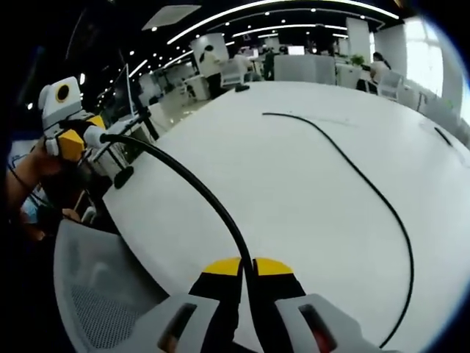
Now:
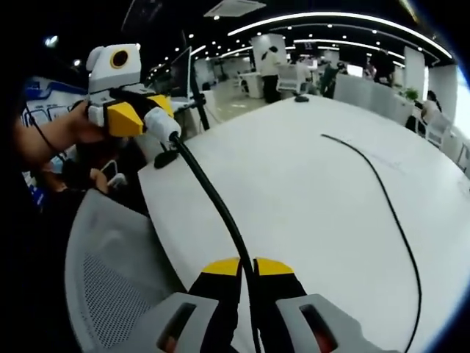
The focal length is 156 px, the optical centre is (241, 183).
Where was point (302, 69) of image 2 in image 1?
[242, 60]
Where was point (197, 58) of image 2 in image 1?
[140, 74]
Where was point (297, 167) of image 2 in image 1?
[243, 148]
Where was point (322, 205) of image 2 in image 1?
[274, 175]
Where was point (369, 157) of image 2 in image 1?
[316, 122]
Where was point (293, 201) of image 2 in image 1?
[244, 178]
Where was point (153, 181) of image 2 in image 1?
[116, 199]
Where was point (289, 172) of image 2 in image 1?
[236, 154]
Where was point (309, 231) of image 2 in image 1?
[266, 201]
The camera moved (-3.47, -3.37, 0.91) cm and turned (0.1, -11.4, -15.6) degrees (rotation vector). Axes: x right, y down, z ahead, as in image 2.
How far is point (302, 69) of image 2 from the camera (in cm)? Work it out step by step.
In image 1: (242, 60)
Lens distortion: too large to triangulate
Depth by eye ≈ 214.3 cm
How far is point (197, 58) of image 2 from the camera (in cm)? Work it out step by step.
In image 1: (140, 74)
Lens distortion: too large to triangulate
Depth by eye ≈ 405.1 cm
